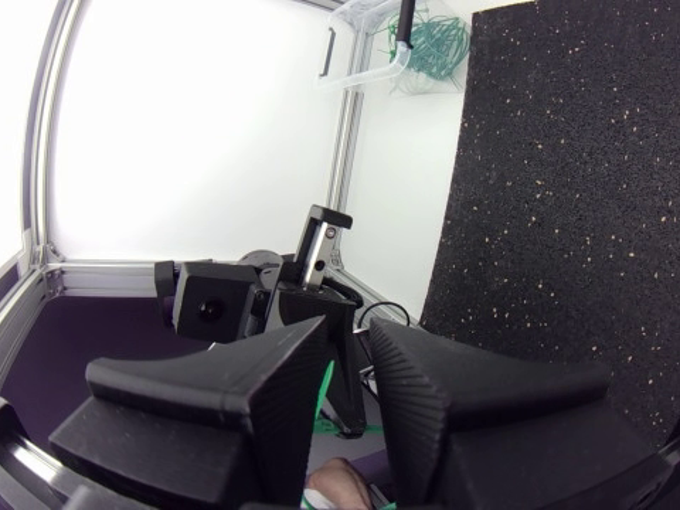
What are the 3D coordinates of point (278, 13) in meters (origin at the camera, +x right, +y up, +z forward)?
(-0.157, 0.583, 0.611)

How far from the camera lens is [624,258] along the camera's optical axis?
0.263 meters

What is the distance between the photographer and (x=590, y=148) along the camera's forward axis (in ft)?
0.957

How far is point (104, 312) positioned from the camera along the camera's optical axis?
197.4cm

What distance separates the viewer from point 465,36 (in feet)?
1.423

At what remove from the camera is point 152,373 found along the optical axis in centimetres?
4.4

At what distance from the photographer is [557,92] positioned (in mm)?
318

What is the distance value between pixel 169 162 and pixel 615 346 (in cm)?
85.5

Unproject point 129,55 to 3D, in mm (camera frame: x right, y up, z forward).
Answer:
(-469, 426, 491)

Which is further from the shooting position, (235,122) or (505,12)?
(235,122)

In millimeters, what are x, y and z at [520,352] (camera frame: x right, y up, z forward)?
(254, -141, 391)

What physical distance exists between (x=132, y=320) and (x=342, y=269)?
6.652 feet

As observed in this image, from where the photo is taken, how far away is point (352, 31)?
0.705m

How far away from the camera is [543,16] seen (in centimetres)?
30.3

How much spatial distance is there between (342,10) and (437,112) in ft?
0.945

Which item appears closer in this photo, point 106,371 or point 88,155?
point 106,371

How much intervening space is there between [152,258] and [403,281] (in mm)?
573

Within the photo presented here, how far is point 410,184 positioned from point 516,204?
25.0 cm

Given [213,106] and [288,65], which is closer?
[213,106]

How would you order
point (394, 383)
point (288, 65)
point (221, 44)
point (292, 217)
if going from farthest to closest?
point (292, 217) > point (288, 65) > point (221, 44) > point (394, 383)

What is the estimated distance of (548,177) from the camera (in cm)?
35.0

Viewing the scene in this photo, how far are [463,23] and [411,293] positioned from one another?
520mm

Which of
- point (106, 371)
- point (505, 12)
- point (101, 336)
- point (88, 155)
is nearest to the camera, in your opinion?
point (106, 371)
